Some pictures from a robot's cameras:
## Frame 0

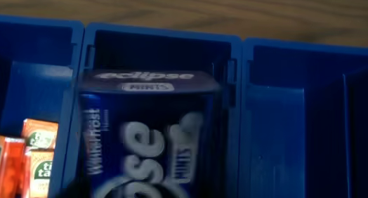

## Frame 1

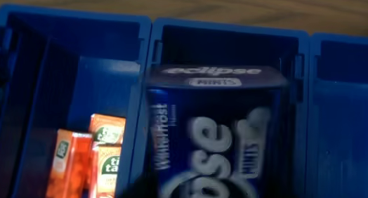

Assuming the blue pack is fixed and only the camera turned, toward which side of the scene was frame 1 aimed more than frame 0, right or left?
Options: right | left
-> left
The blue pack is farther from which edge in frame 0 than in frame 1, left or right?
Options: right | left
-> right
